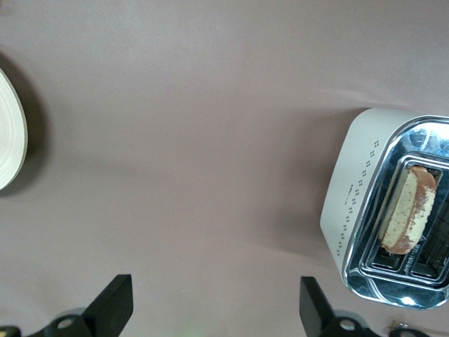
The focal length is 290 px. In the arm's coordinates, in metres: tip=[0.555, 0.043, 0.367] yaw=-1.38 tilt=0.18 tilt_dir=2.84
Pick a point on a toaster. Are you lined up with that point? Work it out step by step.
Toaster: at (354, 208)
Where the gripper would land: (247, 156)
Gap right in the image: about 0.148 m
Gap up in the image: about -0.040 m
Image right, in the arm's axes = (cos(yaw), sin(yaw)) = (cos(-1.38), sin(-1.38)) = (0.190, -0.982)
Image up, in the arm's axes = (-sin(yaw), cos(yaw)) = (0.982, 0.190)
Move = gap right * image right + gap up * image up = 0.148 * (0.190, -0.982) + (-0.040) * (0.982, 0.190) = (-0.011, -0.153) m
New position = tip + move = (0.555, 0.043) + (-0.011, -0.153) = (0.544, -0.110) m
Distance to move = sqrt((-0.011)^2 + (-0.153)^2) = 0.153 m
Lined up (within 0.02 m)? 0.153 >= 0.02, so no
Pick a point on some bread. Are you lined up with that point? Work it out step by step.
Bread: at (405, 210)
Where the gripper would land: (247, 156)
Gap right in the image: about 0.184 m
Gap up in the image: about -0.020 m
Image right, in the arm's axes = (cos(yaw), sin(yaw)) = (cos(-1.38), sin(-1.38)) = (0.190, -0.982)
Image up, in the arm's axes = (-sin(yaw), cos(yaw)) = (0.982, 0.190)
Move = gap right * image right + gap up * image up = 0.184 * (0.190, -0.982) + (-0.020) * (0.982, 0.190) = (0.015, -0.184) m
New position = tip + move = (0.555, 0.043) + (0.015, -0.184) = (0.570, -0.141) m
Distance to move = sqrt(0.015^2 + (-0.184)^2) = 0.185 m
Lined up (within 0.02 m)? 0.185 >= 0.02, so no
